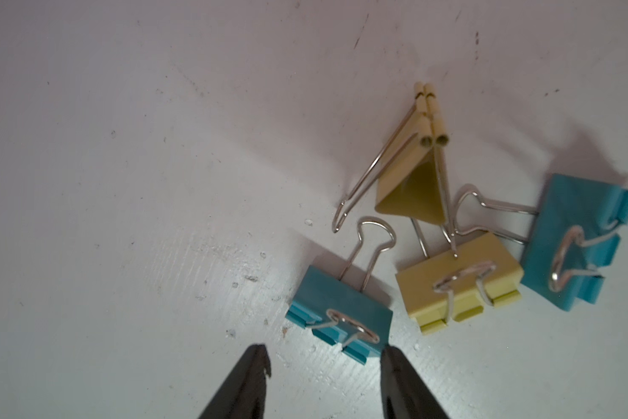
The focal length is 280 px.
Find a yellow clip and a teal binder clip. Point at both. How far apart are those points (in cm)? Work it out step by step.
Yellow clip: pixel (428, 304), depth ≈ 12.9 cm
Teal binder clip: pixel (586, 209), depth ≈ 12.0 cm
Difference in the image plane ≈ 7.5 cm
Depth difference = 12.9 - 12.0 = 0.9 cm
Total distance = √(difference in the image plane² + depth difference²) = √(7.5² + 0.9²) = 7.6 cm
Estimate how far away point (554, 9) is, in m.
0.12
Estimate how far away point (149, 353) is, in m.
0.19
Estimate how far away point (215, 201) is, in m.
0.16
